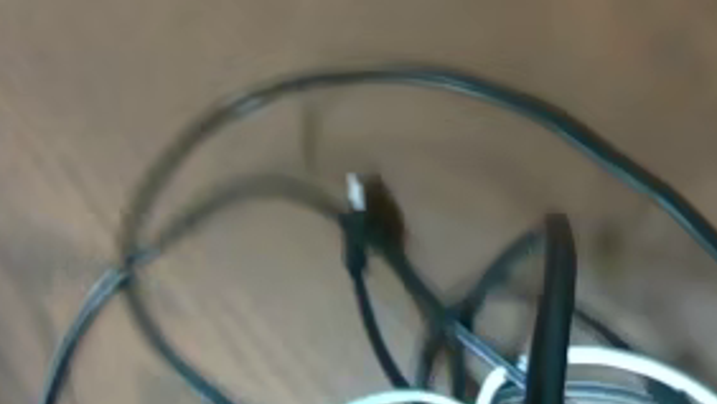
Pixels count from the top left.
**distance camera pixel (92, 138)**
Its depth is about 0.386 m.

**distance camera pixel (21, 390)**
Its depth is about 0.386 m.

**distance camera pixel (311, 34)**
Its depth is about 0.336 m.

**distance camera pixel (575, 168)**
Its depth is about 0.272 m.

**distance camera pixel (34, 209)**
Its depth is about 0.398 m.

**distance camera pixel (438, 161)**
Its depth is about 0.298 m.

